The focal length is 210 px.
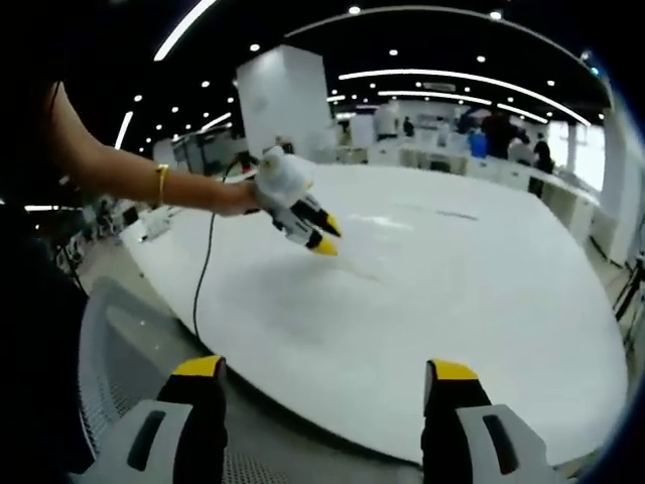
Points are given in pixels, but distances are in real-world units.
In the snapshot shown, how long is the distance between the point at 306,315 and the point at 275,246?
0.709ft

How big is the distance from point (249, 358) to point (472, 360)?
277mm

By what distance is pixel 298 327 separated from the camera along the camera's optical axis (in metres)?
0.276

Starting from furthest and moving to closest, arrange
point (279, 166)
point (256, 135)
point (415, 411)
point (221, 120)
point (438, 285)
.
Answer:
point (221, 120) > point (256, 135) > point (438, 285) > point (279, 166) > point (415, 411)

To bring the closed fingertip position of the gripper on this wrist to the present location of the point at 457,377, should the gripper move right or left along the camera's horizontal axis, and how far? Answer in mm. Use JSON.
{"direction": "right", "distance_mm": 50}

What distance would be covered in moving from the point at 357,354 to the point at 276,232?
0.374 metres

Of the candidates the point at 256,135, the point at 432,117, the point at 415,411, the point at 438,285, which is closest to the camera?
the point at 415,411

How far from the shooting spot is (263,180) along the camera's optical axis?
0.815ft

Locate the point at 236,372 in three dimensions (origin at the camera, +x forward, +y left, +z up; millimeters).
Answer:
(222, 108, -143)

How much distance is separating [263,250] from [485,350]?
0.446m

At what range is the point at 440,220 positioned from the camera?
1.599 feet

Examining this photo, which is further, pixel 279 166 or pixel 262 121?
pixel 262 121

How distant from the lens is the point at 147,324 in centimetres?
27.4

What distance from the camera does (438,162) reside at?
354.3 cm

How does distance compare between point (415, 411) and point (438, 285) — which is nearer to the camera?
point (415, 411)

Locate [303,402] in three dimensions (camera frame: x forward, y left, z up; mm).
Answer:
(186, 20, -153)

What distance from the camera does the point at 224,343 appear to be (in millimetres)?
258

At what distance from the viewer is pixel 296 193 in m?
0.271

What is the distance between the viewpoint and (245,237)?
0.522m

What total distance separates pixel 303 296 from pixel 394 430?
22.8 centimetres

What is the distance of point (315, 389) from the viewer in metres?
0.199

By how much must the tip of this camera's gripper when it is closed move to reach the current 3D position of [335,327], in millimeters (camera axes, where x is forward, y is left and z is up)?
(143, -4, -37)

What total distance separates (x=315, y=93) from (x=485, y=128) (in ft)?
8.032

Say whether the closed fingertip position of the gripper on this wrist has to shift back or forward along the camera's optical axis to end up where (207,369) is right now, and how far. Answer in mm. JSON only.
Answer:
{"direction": "back", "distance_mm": 47}

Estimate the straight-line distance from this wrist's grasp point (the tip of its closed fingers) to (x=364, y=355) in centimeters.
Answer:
12.3

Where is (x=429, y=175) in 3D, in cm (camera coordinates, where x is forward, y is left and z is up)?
(88.4, -51.3, 39.1)
